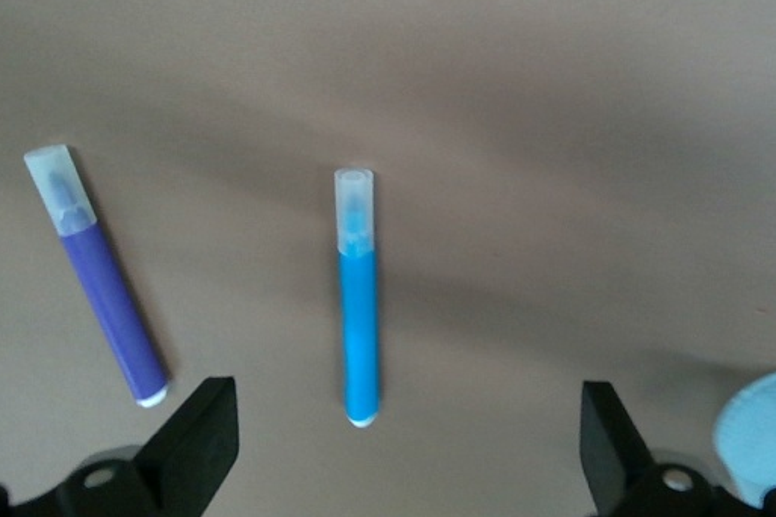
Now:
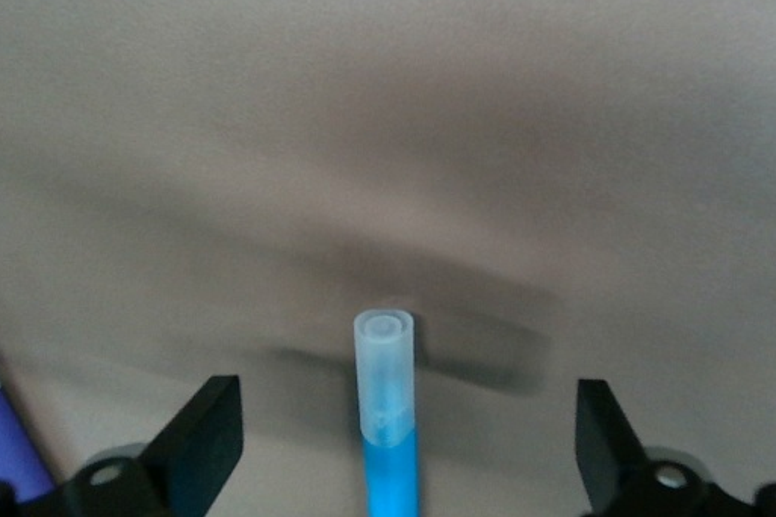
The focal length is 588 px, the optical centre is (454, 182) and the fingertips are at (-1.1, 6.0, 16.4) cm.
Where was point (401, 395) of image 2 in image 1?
[364, 223]
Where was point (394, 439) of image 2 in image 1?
[359, 251]
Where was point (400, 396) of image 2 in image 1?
[363, 224]
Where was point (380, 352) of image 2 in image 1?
[351, 193]
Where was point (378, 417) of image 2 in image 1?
[349, 237]
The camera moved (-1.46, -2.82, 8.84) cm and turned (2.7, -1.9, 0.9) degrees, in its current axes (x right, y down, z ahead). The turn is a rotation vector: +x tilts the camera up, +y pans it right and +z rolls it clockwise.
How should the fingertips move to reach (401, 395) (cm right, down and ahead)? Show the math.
In image 1: (364, 223)
Lens distortion: small
With the camera's turn undone = (364, 223) rotated by (-2.7, 1.9, -0.9) degrees = (384, 252)
Disparity in y = 252 - 395 = -143 px
Pixels from centre = 252 - 182 = 70 px
Depth = (focal length * move down - pixels from centre * move ahead) / disparity = (588 * (-2.82) - 70 * 8.84) / (-143) = (-1658.16 - 618.8) / (-143) = -2276.96 / (-143) = 15.9 cm
Right of the camera = (x - centre x) * depth / focal length = (401 - 454) * 15.9 / 588 = -1.4 cm
Down from the camera = (y - centre y) * depth / focal length = (395 - 182) * 15.9 / 588 = 5.8 cm
From the fingertips = (right, down, depth) - fingertips = (-1.4, 5.8, 15.9) - (-1.1, 6.0, 16.4) = (-0.3, -0.2, -0.5) cm
Between the fingers? yes
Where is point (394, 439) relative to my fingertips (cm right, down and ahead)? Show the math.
In image 1: (359, 251)
Lens distortion: small
With the camera's turn undone = (359, 251) rotated by (-2.7, 1.9, -0.9) degrees = (380, 280)
Disparity in y = 280 - 439 = -159 px
Pixels from centre = 280 - 182 = 98 px
Depth = (focal length * move down - pixels from centre * move ahead) / disparity = (588 * (-2.82) - 98 * 8.84) / (-159) = (-1658.16 - 866.32) / (-159) = -2524.48 / (-159) = 15.9 cm
Right of the camera = (x - centre x) * depth / focal length = (394 - 454) * 15.9 / 588 = -1.6 cm
Down from the camera = (y - centre y) * depth / focal length = (439 - 182) * 15.9 / 588 = 6.9 cm
From the fingertips = (right, down, depth) - fingertips = (-1.6, 6.9, 15.9) - (-1.1, 6.0, 16.4) = (-0.5, 0.9, -0.5) cm
Between the fingers? yes
